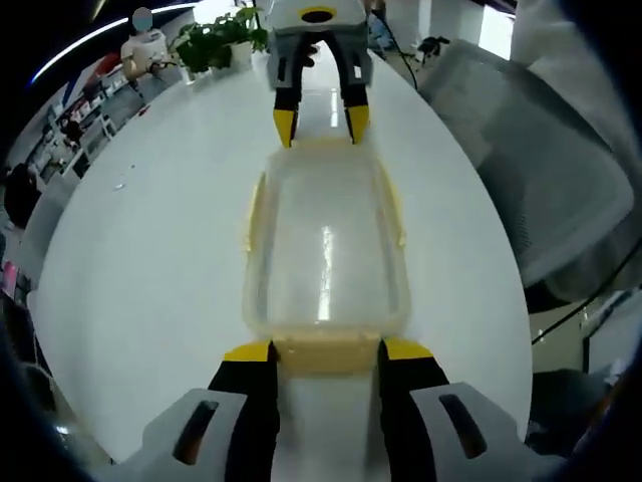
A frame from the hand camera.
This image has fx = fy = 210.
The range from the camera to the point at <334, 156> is 225 millimeters.
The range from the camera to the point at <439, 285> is 149 millimeters.
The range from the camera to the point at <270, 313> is 145 millimeters.
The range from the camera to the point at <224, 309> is 147 millimeters.
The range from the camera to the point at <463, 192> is 196 millimeters.
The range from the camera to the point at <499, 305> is 134 millimeters.
